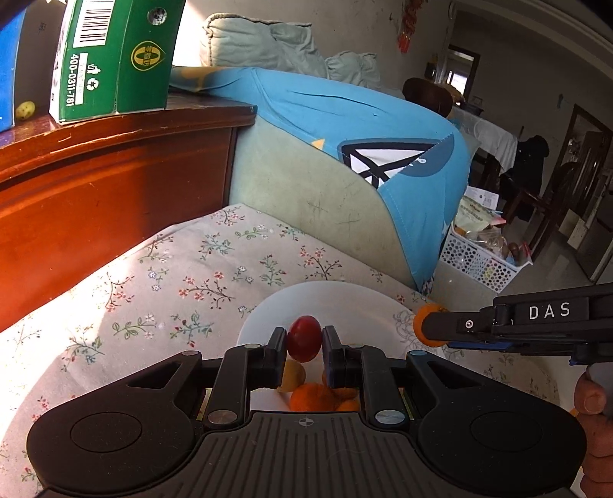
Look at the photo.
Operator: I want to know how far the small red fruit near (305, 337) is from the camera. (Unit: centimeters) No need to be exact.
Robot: around 14 centimeters
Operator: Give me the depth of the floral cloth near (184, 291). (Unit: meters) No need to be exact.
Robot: around 0.28 meters
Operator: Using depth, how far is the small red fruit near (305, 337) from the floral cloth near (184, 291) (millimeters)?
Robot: around 189 millimeters
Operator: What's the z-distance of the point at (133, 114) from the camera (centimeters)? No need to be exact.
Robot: around 21 centimeters
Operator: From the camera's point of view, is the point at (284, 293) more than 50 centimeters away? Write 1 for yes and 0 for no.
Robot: 0
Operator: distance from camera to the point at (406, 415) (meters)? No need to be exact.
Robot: around 0.06 meters
